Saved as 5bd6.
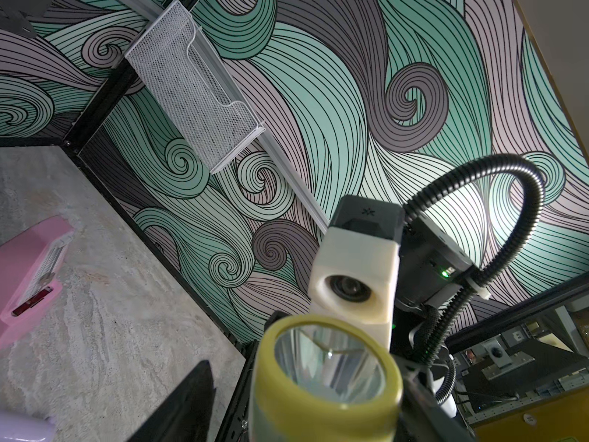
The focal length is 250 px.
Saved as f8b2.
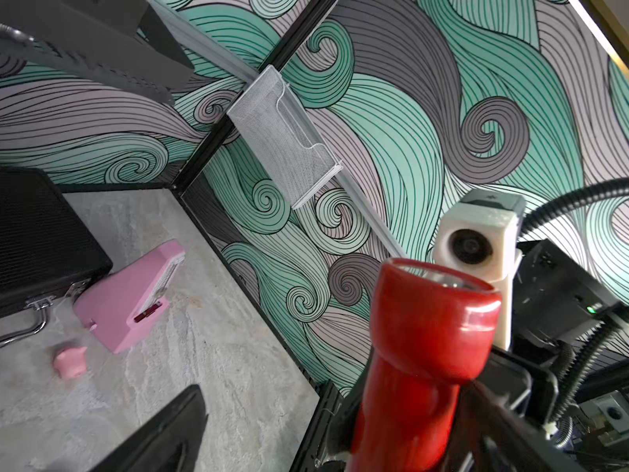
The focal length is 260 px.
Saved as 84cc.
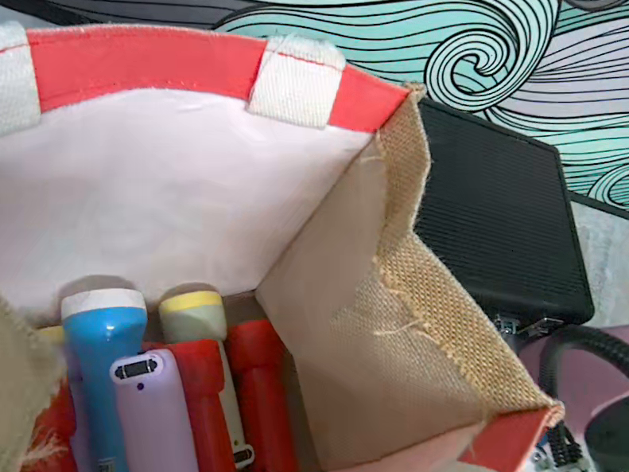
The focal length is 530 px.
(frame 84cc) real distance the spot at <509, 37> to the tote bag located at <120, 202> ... 17.4 inches
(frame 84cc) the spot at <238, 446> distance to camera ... 14.1 inches
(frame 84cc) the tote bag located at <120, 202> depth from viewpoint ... 11.8 inches
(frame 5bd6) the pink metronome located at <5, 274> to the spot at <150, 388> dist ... 12.0 inches
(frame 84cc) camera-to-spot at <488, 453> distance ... 8.5 inches
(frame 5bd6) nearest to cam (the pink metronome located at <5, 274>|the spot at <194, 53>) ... The pink metronome located at <5, 274>
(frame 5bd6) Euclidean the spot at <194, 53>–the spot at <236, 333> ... 28.4 inches
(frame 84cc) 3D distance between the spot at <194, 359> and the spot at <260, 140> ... 5.2 inches
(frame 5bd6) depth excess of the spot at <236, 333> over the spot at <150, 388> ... 12.7 inches
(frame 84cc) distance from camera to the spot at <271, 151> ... 11.5 inches
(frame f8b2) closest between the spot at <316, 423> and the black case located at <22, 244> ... The black case located at <22, 244>
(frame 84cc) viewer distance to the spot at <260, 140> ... 11.2 inches
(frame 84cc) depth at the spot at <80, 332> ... 12.5 inches
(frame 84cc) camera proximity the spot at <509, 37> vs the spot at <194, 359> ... The spot at <194, 359>
